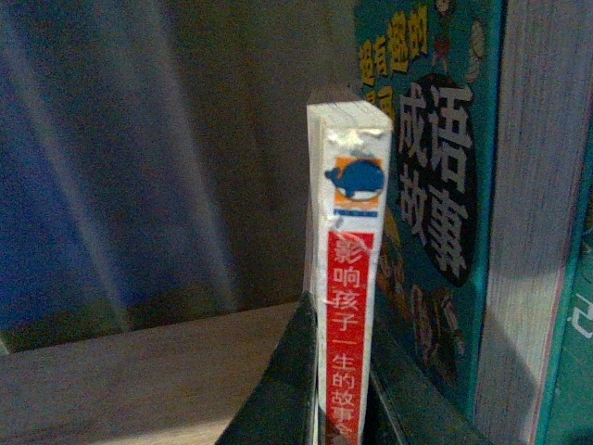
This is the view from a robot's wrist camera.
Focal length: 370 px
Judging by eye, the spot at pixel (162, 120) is 39.2 cm from the camera.
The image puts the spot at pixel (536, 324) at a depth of 15.2 cm.
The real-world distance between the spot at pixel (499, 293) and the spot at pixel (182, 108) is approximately 35.0 cm.
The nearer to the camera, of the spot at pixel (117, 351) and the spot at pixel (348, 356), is the spot at pixel (348, 356).
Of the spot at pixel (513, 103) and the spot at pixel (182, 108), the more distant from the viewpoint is the spot at pixel (182, 108).
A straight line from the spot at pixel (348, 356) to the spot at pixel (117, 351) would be 35.7 cm long.
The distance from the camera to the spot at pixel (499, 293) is 14.3 cm.
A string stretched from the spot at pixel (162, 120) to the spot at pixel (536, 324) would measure 37.3 cm.
